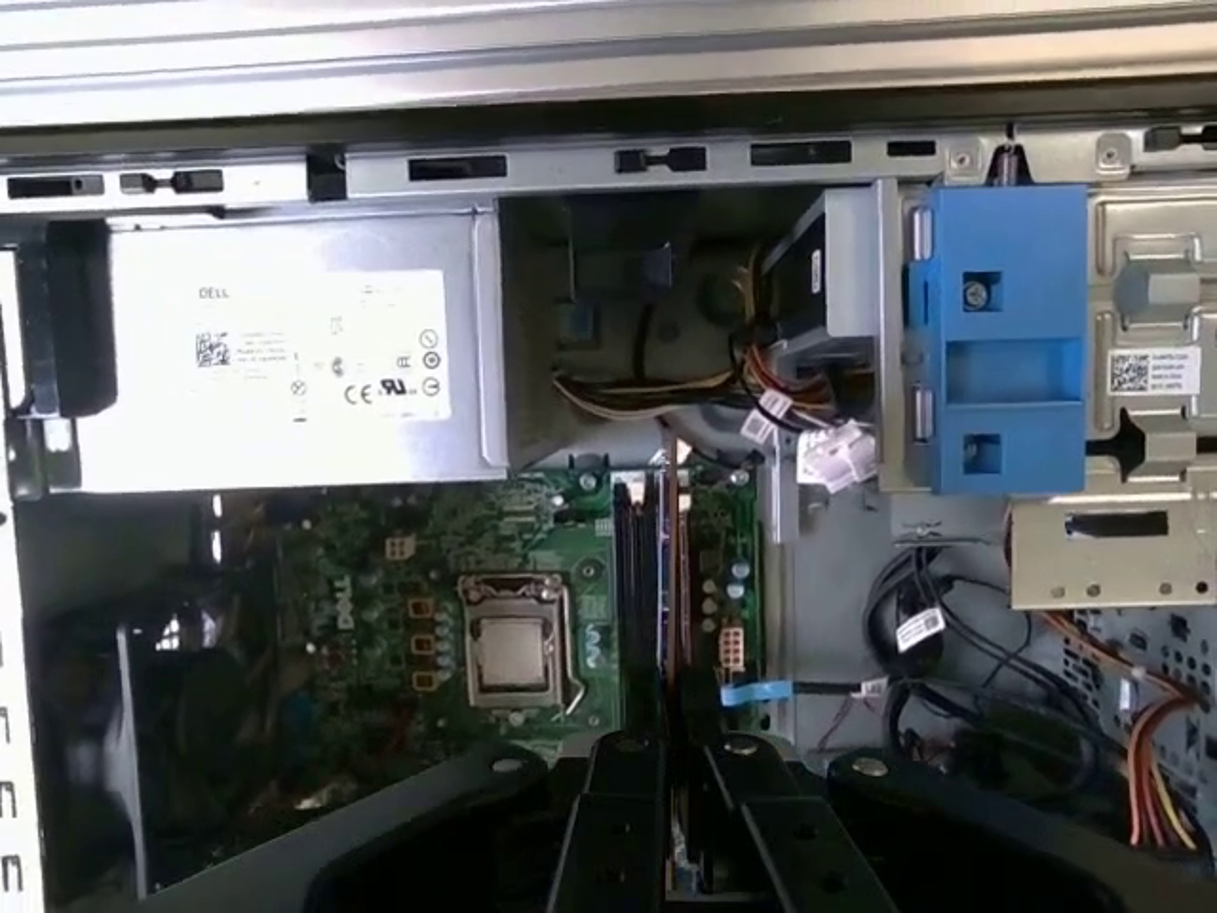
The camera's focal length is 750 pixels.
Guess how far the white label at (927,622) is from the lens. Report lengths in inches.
13.1
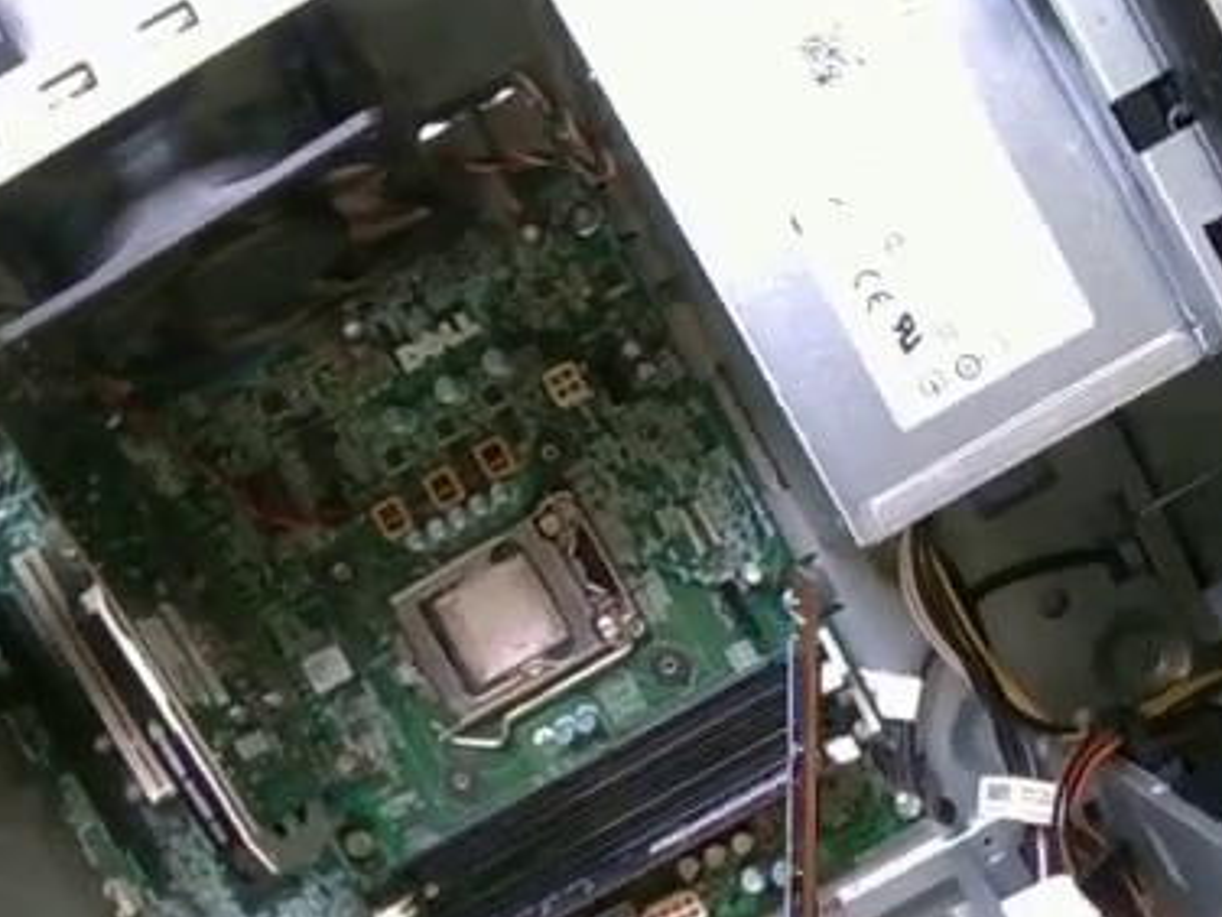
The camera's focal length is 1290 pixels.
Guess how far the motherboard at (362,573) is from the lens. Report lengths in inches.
15.7
